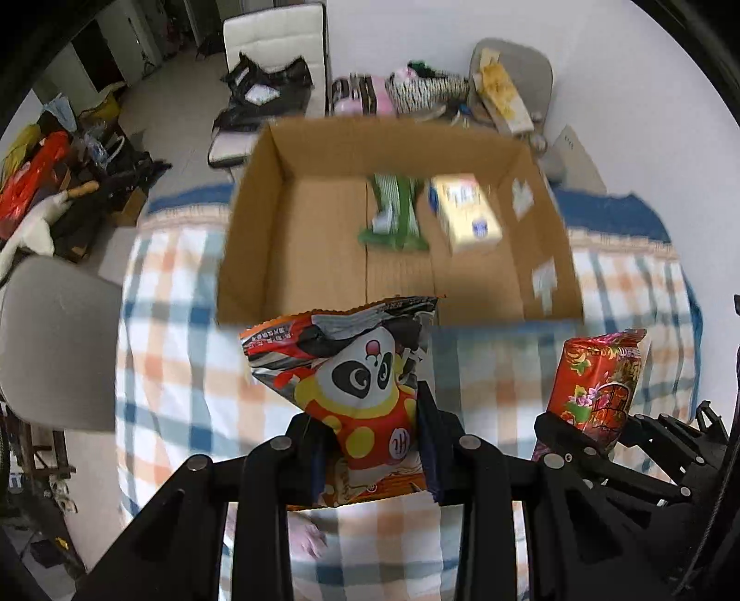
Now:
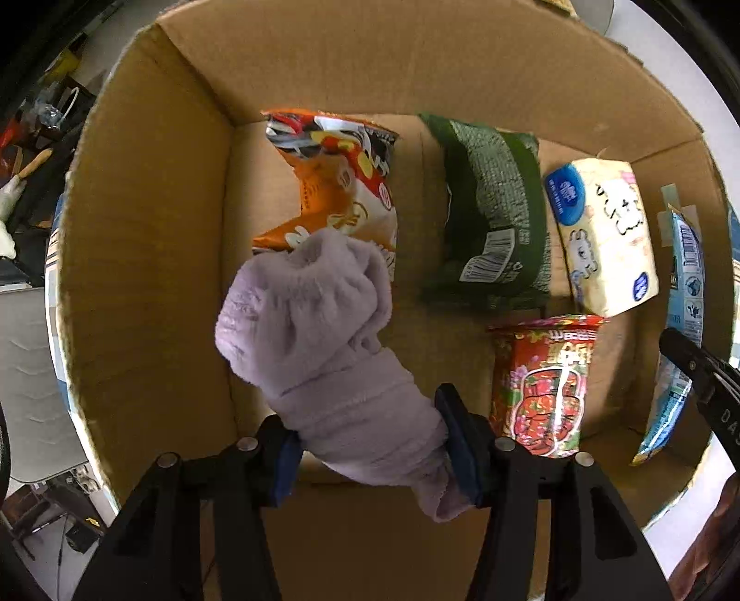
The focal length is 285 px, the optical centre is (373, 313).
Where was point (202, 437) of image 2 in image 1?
[251, 283]
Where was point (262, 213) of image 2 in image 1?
[295, 213]
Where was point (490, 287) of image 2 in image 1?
[388, 234]
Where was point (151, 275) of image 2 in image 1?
[256, 210]
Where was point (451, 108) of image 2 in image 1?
[379, 173]
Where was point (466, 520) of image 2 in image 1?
hidden
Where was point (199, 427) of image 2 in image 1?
[252, 278]
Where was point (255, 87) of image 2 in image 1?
[297, 161]
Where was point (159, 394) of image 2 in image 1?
[247, 247]
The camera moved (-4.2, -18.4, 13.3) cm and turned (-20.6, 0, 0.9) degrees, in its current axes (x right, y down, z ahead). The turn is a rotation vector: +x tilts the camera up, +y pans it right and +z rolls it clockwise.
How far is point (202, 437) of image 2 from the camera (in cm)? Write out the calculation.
Same point in image 1: (251, 283)
Lens distortion: too large to triangulate
Estimated depth ≈ 11.2 cm
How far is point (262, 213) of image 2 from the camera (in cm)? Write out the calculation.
Same point in image 1: (295, 213)
Lens distortion: too large to triangulate
Estimated depth ≈ 14.1 cm
